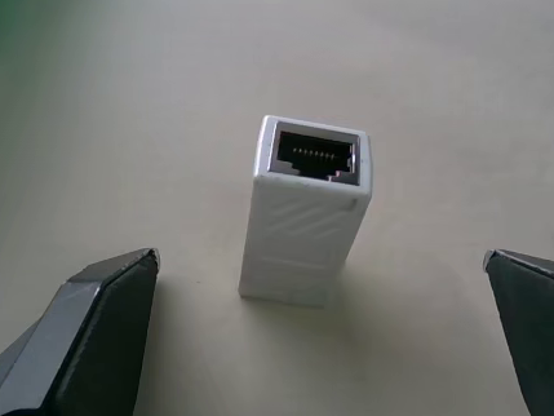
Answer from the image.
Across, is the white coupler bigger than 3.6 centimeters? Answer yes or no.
no
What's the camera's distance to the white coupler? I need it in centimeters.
The camera is separated from the white coupler by 8.7 centimeters.
